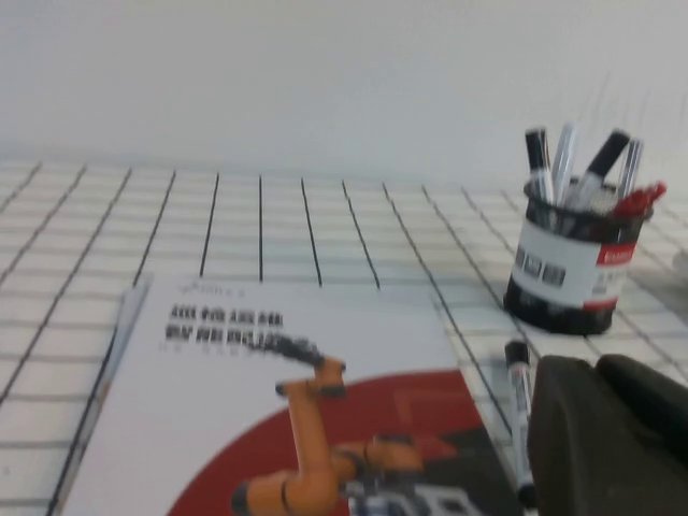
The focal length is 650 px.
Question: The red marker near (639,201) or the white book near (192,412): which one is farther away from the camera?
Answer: red marker

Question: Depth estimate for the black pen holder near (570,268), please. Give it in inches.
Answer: 18.2

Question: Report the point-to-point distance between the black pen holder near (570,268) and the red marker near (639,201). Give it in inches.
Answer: 2.5

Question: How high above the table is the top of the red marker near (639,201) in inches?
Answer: 4.7

